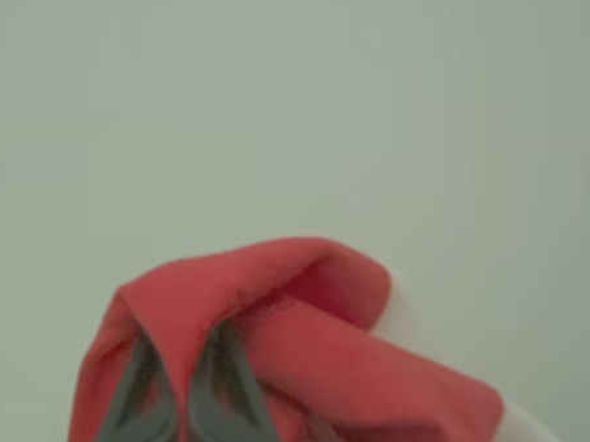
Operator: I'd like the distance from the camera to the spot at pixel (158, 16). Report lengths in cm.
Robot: approx. 43.7 centimetres
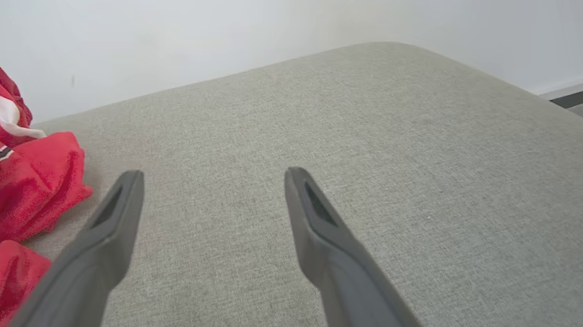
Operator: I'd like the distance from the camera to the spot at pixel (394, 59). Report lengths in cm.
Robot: approx. 44.2 centimetres
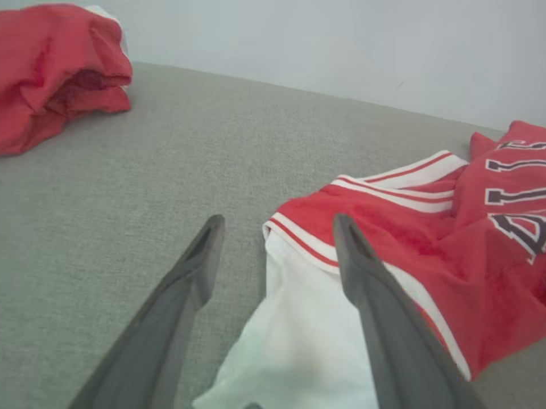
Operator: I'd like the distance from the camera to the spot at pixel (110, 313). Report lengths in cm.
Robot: approx. 15.3 centimetres
